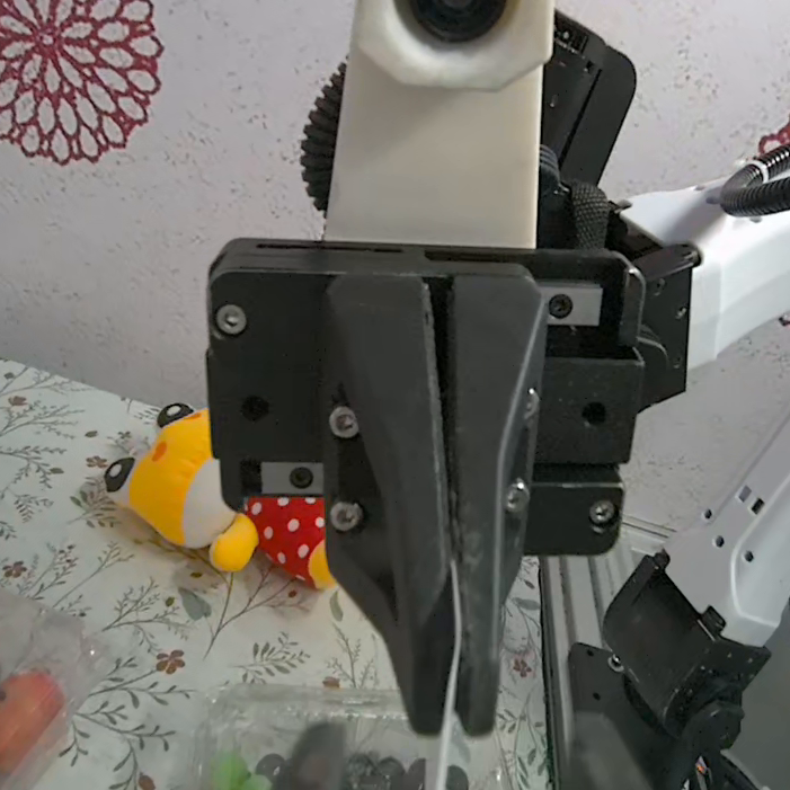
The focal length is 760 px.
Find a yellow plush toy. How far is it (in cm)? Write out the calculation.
Position in the image: (169, 481)
Endpoints: (151, 449), (330, 584)
Span in pixels = sqrt((330 - 151)^2 + (584 - 449)^2) = 224 px
Real span ≈ 15.8 cm
Depth = focal length * real span / span in pixels = 760 * 15.8 / 224 = 53.6 cm
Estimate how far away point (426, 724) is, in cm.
11.0
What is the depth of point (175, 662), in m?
0.48
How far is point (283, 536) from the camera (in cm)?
54.5
